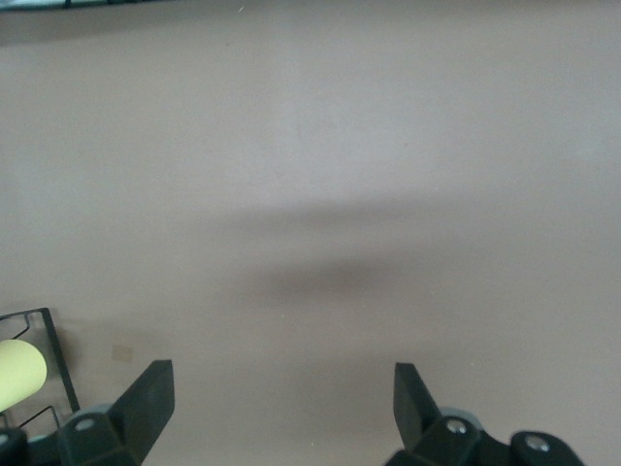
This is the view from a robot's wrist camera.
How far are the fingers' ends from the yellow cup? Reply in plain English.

Distance is 44.7 centimetres.

